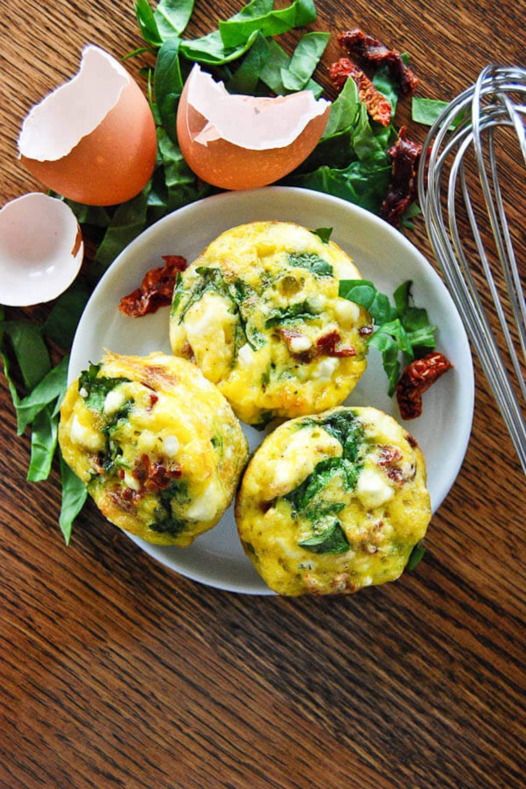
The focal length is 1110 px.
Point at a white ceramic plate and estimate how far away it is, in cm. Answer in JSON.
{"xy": [371, 389], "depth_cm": 39.8}
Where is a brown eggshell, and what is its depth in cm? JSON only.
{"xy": [239, 158], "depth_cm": 36.5}
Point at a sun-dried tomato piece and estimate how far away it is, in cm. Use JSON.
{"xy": [401, 178], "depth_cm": 40.2}
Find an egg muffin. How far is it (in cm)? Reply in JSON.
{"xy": [272, 321], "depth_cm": 36.6}
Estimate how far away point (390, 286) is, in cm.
39.9
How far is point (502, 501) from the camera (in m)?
0.415
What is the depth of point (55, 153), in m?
0.369
